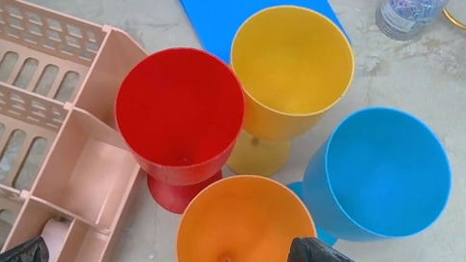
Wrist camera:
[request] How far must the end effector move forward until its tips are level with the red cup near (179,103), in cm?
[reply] ~17.3 cm
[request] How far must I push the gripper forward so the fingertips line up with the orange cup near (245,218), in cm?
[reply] ~10.4 cm
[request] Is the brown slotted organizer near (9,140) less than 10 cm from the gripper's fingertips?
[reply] no
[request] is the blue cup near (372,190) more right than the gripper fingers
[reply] yes
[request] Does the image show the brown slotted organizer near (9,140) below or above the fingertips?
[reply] above
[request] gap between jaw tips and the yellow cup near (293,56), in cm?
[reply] ~23.1 cm
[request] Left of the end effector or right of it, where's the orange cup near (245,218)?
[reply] right
